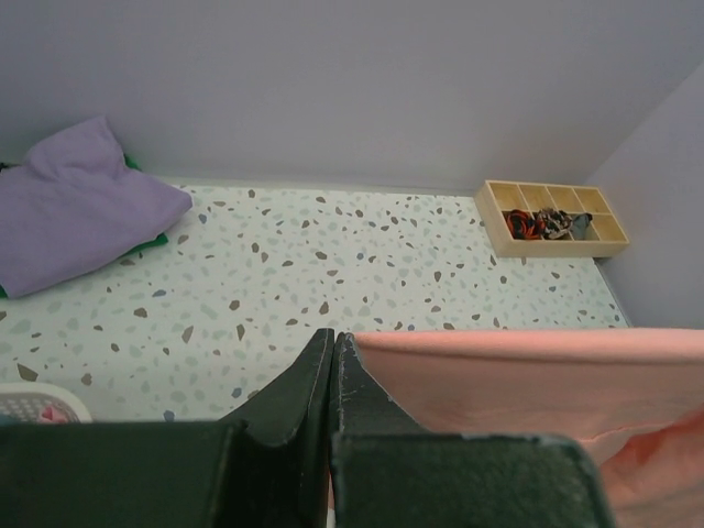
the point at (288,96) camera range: 675 mm.
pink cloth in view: Yes.
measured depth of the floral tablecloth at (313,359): Not in frame.
